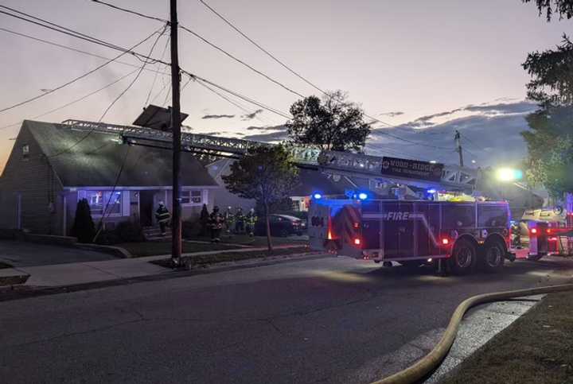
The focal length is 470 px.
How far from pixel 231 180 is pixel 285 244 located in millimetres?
5206

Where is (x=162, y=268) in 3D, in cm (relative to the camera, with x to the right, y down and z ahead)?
(-364, 225, 1384)

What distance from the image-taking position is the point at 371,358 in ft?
18.7

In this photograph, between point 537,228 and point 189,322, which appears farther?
point 537,228

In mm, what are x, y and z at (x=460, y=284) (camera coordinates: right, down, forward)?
(4083, 2168, 11039)

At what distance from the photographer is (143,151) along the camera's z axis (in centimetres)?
2770

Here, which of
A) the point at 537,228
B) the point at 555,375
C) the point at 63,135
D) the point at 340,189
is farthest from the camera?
the point at 340,189

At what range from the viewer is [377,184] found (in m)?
30.2

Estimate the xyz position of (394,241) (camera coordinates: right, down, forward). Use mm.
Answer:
(2704, 1237, 11789)

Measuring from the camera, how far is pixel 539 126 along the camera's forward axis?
4250 cm

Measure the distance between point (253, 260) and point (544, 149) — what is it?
1129 inches

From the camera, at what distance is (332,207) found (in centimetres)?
1241

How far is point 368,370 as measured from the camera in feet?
17.4

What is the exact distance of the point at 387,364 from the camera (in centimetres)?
548

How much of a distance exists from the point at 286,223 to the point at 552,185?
58.7ft

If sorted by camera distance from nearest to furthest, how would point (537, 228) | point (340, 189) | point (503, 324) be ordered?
point (503, 324) → point (537, 228) → point (340, 189)

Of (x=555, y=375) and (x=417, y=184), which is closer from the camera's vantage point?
(x=555, y=375)

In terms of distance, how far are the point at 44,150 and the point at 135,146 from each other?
19.1 ft

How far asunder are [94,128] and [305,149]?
12.9 metres

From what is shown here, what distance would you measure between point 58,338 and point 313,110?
59.5m

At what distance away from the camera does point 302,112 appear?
64.8m

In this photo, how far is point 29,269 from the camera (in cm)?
1280

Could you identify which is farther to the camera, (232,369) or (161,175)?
(161,175)
